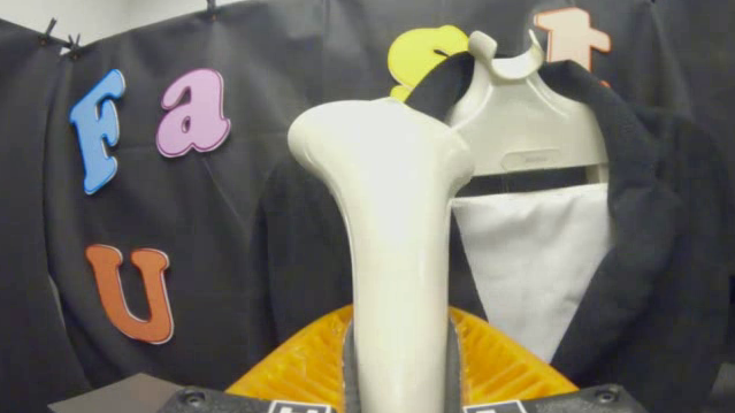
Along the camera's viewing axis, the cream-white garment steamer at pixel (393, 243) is 0.121 meters out.
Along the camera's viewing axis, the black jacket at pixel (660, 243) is 0.184 meters out.
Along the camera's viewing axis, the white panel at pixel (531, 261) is 0.223 meters out.
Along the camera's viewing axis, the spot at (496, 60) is 0.259 meters out.
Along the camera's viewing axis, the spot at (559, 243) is 0.220 meters out.
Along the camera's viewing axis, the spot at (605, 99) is 0.223 meters out.
